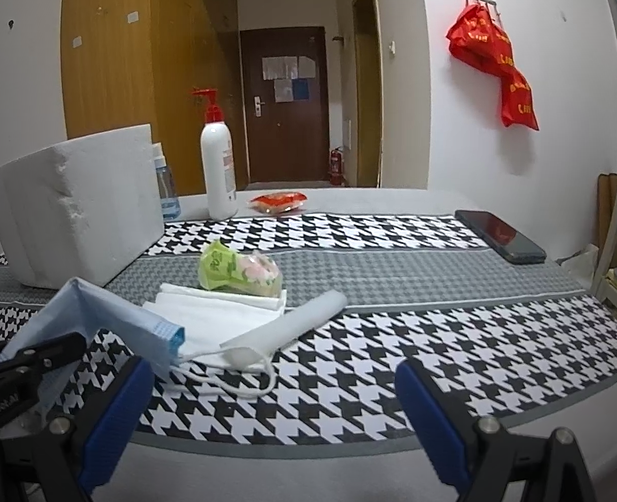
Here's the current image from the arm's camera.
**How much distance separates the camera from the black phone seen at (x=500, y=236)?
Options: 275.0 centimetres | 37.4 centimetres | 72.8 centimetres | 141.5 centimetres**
37.4 centimetres

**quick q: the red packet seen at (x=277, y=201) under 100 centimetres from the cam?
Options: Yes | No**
Yes

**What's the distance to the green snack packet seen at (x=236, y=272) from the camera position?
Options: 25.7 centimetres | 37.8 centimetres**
25.7 centimetres

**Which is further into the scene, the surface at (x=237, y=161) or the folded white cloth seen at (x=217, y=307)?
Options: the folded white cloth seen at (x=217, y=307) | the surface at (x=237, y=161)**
the surface at (x=237, y=161)

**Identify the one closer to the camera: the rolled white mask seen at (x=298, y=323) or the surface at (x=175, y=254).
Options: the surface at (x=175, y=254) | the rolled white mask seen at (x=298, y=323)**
the rolled white mask seen at (x=298, y=323)

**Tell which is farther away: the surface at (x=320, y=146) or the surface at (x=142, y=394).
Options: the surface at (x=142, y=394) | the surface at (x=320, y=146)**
the surface at (x=320, y=146)

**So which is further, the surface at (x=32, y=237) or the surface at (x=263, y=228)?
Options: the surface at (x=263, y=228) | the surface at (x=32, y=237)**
the surface at (x=263, y=228)

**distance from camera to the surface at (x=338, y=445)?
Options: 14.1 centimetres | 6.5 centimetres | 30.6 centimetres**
14.1 centimetres

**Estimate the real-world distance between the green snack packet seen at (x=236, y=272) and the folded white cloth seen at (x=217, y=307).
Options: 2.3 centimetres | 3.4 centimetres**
3.4 centimetres

